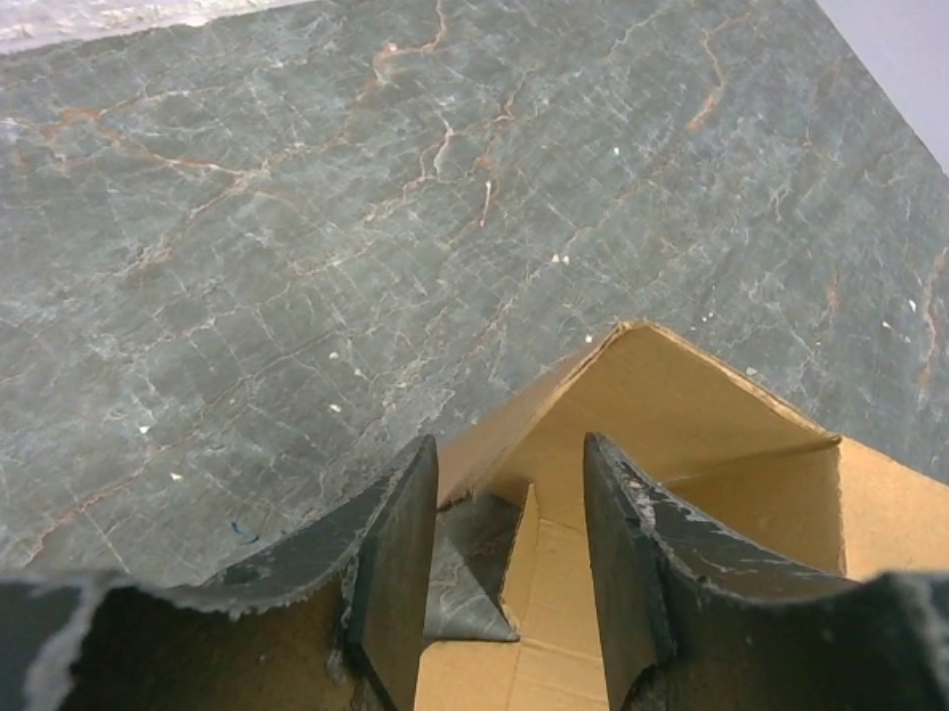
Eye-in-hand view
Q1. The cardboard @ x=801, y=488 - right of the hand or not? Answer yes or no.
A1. Yes.

